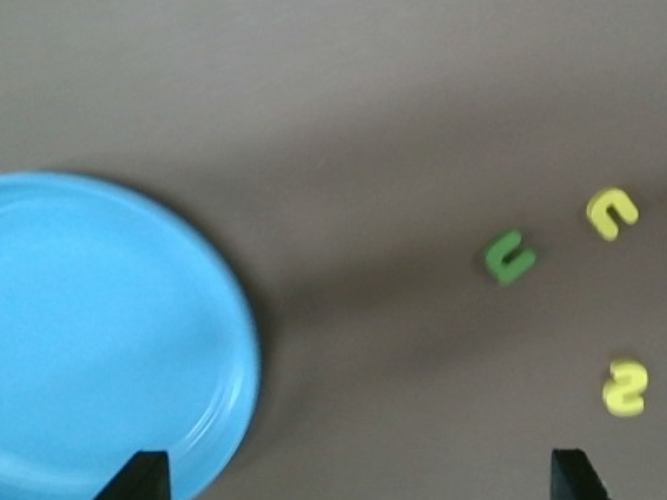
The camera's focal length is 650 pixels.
* **sideways move to the blue plate @ column 57, row 328:** left: 7 inches
* **fingertip plane to the blue plate @ column 57, row 328:** 7 inches
